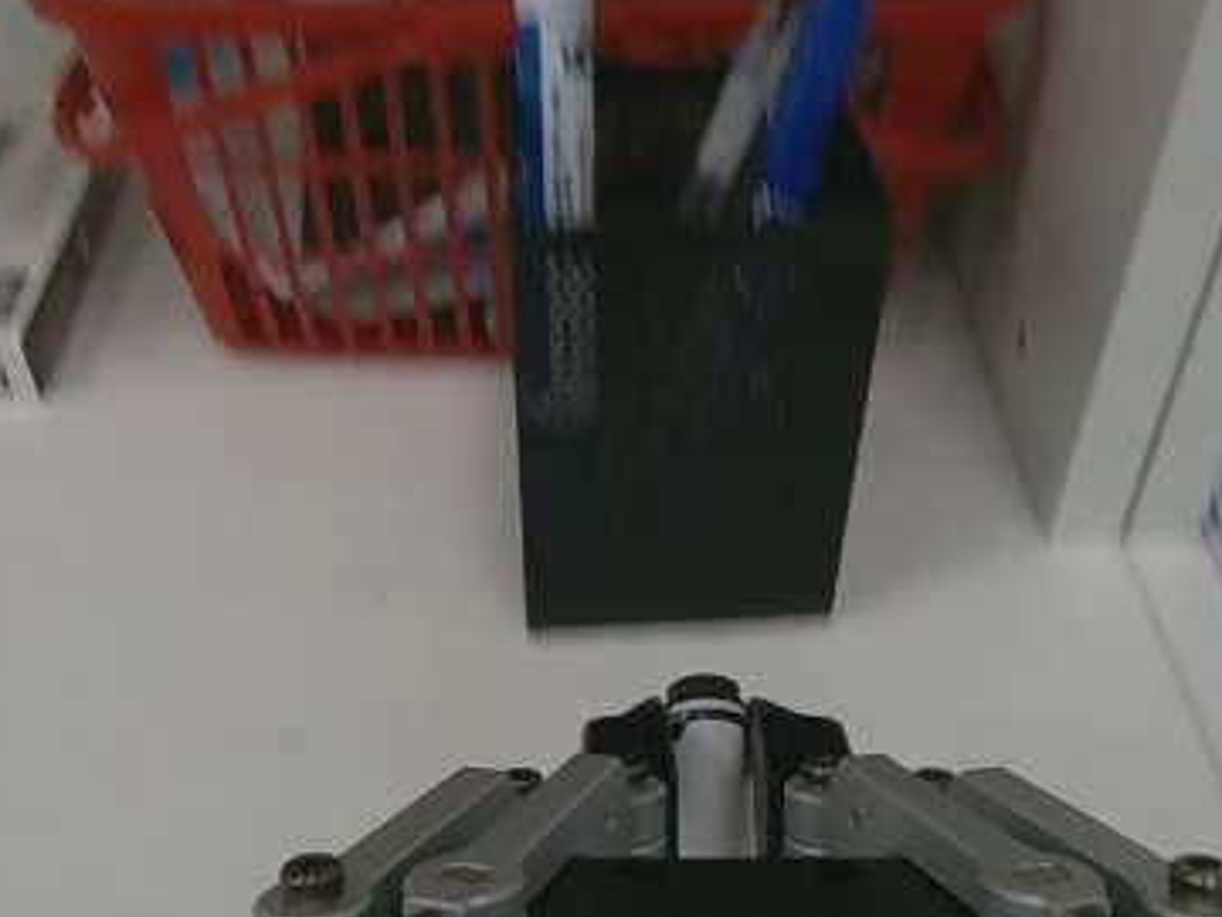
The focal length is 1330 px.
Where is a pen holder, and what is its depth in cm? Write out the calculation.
Position in the image: (694, 361)
Opposite edges: (518, 383), (871, 367)
Apparent size = sqrt((871 - 518)^2 + (383 - 367)^2) = 353 px
Real size ≈ 7.0 cm
Depth = focal length * real size / apparent size = 1330 * 7.0 / 353 = 26.4 cm
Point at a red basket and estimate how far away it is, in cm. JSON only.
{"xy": [293, 123], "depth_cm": 33.1}
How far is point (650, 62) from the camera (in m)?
0.30
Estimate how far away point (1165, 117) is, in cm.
26.2
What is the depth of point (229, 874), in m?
0.26
